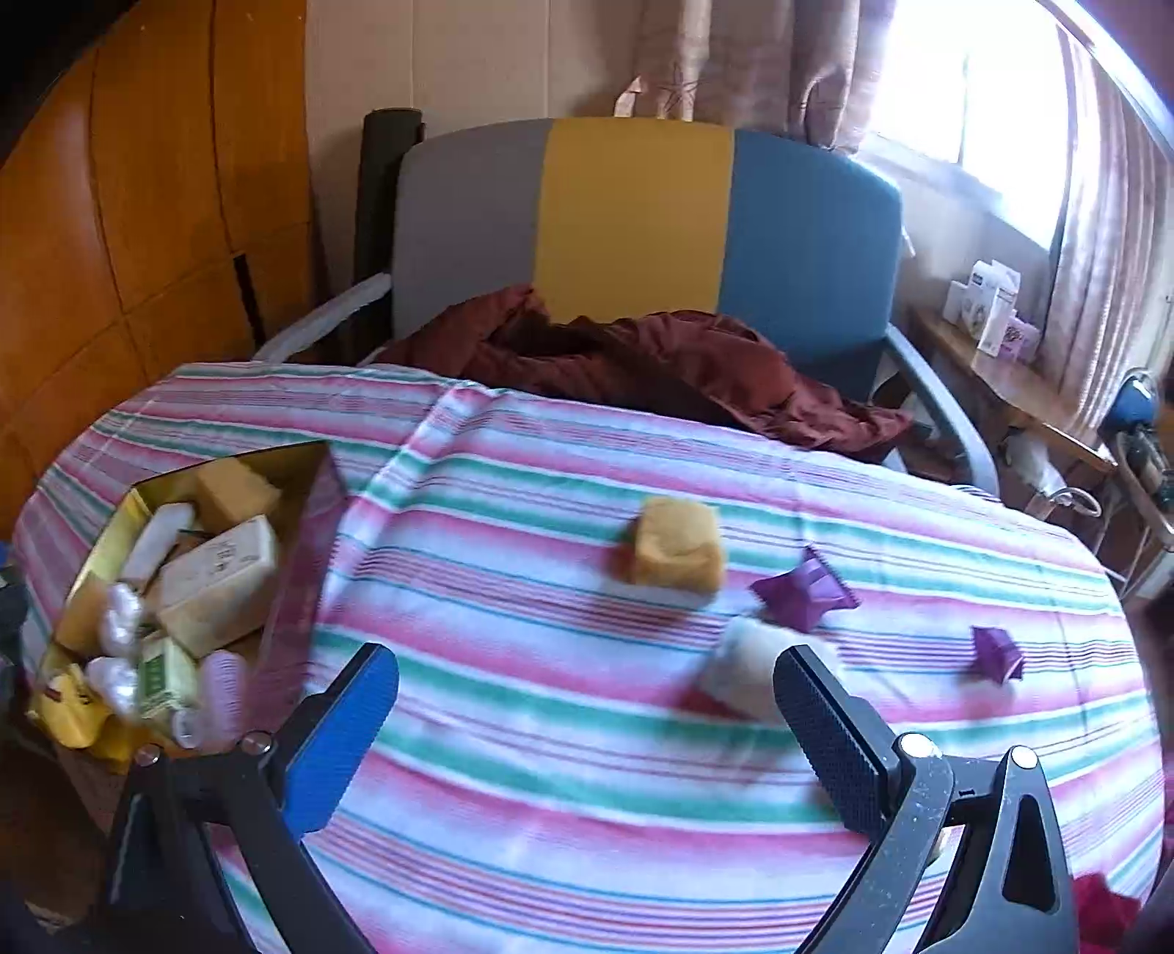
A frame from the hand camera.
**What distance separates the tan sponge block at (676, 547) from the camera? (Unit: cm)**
27.8

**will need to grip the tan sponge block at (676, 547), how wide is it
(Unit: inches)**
2.2

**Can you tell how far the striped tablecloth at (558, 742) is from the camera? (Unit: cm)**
21.8

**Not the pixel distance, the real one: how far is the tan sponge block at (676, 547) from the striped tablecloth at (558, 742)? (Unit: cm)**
13.6

